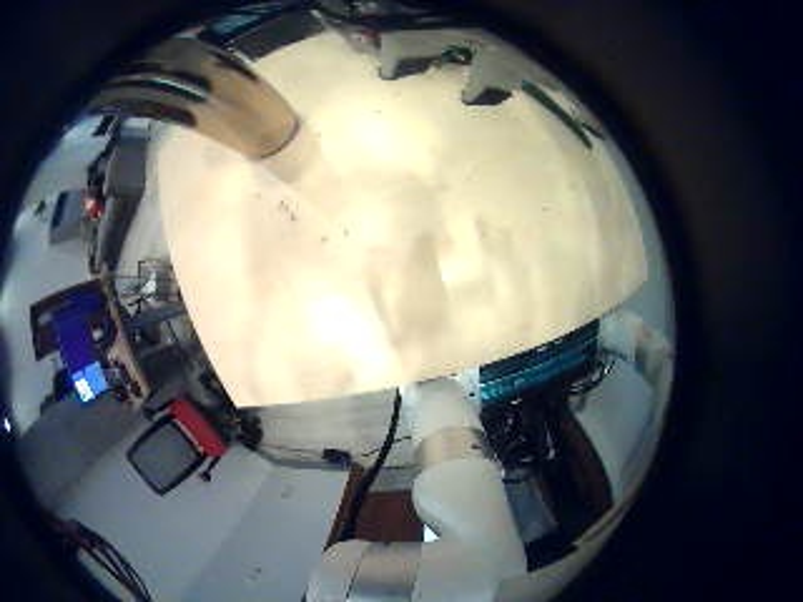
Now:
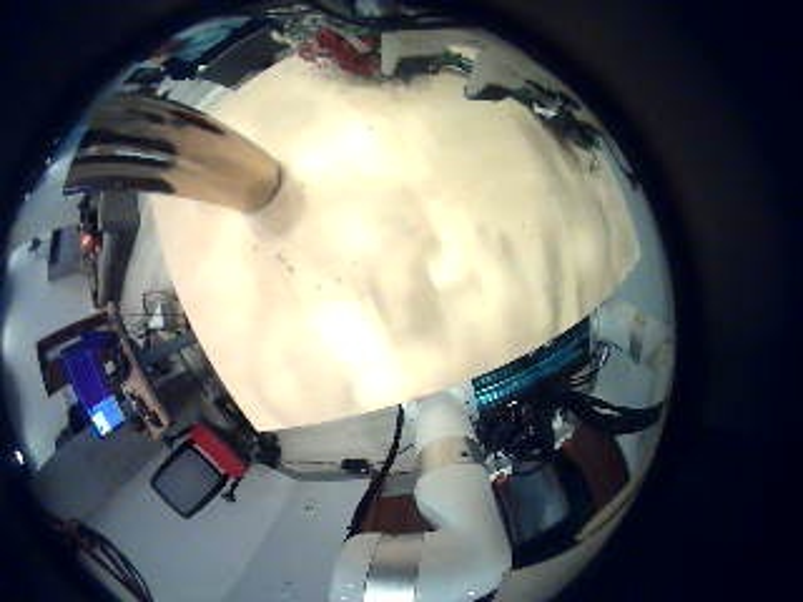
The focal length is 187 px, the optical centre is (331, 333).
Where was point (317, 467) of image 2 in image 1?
[297, 455]
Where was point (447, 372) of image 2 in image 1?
[456, 355]
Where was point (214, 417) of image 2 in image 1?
[197, 393]
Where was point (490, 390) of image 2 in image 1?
[492, 384]
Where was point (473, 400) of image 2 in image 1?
[477, 391]
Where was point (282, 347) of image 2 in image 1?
[273, 309]
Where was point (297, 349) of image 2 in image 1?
[290, 313]
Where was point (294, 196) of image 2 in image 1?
[309, 148]
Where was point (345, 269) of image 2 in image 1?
[355, 225]
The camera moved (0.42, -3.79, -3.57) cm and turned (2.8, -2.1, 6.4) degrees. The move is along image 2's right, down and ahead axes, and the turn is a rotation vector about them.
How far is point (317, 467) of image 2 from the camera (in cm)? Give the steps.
Same point in image 1: (297, 455)
Lens distortion: too large to triangulate
Estimated depth ≈ 145.5 cm
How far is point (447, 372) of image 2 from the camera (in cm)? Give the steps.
Same point in image 1: (456, 355)
Lens distortion: too large to triangulate
Estimated depth ≈ 25.1 cm
